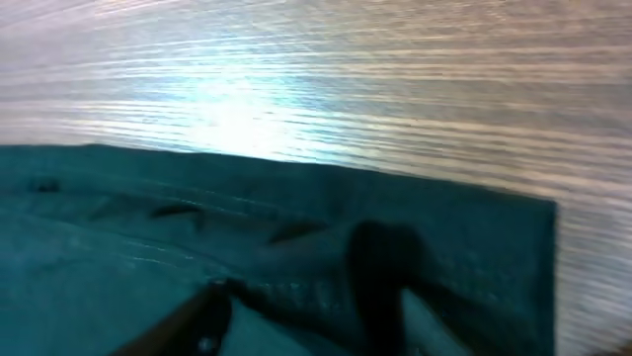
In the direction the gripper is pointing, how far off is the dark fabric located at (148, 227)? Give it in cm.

6 cm

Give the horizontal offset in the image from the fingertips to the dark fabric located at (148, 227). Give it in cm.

left: 8 cm

